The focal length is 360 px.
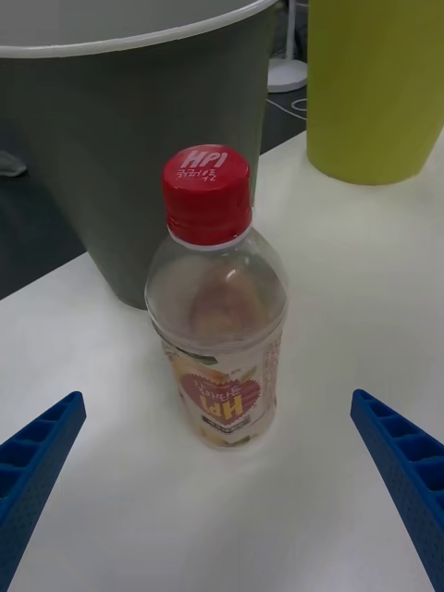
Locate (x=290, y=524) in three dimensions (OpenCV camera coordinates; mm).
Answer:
(45, 146, 232)

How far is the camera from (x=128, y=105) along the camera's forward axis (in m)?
0.18

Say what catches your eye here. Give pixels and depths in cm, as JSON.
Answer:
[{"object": "bottle", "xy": [217, 314], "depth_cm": 14.7}]

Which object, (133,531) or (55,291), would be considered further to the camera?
(55,291)

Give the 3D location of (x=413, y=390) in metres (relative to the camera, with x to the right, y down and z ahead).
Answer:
(0.151, 0.073, 0.283)

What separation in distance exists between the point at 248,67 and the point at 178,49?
0.05 m

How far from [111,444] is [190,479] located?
66mm

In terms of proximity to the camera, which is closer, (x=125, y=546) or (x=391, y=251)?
(x=125, y=546)

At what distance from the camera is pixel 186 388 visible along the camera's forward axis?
7.94 inches

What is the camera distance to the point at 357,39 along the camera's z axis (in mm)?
340

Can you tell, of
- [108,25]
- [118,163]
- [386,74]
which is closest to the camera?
[118,163]

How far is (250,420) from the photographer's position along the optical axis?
9.07 inches

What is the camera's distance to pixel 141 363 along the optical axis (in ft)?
1.04

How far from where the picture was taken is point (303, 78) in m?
2.39

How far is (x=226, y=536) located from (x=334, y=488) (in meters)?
0.08

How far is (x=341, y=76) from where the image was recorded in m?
0.38

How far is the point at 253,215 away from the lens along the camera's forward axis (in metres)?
0.44

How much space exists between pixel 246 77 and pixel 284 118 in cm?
225.5
